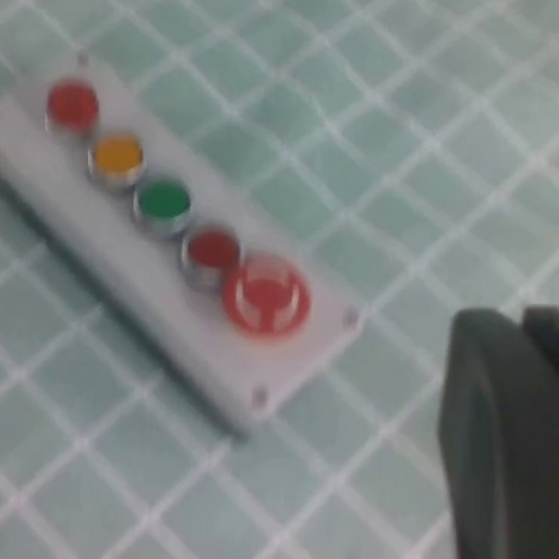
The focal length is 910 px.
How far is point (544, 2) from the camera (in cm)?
58.3
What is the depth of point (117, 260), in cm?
42.9
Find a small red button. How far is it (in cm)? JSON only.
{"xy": [72, 104], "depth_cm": 47.7}
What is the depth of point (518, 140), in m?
0.534
